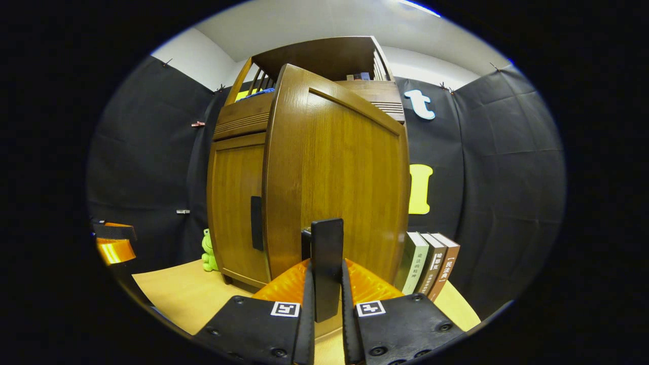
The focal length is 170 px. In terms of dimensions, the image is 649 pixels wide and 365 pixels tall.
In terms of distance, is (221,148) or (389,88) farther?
(221,148)

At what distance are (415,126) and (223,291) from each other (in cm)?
132.6

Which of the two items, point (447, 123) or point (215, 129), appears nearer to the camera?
point (215, 129)

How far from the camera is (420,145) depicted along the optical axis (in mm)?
788

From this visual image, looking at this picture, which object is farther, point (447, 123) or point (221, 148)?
point (447, 123)

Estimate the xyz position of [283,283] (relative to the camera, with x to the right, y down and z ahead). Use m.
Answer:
(-0.028, 0.073, 0.087)

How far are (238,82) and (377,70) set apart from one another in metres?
0.599

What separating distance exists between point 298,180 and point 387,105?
0.317m

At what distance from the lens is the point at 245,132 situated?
398 millimetres

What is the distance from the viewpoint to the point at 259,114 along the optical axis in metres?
0.393

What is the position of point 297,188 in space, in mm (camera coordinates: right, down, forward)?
(-24, 2, 139)

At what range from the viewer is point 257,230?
344mm

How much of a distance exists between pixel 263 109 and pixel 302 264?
45.1 cm

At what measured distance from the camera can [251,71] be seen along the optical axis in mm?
964

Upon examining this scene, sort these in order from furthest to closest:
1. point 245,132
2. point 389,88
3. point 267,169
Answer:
1. point 245,132
2. point 389,88
3. point 267,169

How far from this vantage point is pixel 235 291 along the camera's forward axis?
0.437 m

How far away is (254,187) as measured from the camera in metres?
0.388

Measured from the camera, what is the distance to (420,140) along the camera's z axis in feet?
2.581

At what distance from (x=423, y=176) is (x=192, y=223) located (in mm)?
1533

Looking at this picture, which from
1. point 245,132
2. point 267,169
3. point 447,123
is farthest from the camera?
point 447,123

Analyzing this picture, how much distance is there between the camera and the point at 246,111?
15.96 inches

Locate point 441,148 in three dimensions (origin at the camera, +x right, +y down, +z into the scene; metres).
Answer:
(0.695, -0.258, 0.761)

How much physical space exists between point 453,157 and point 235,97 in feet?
3.884
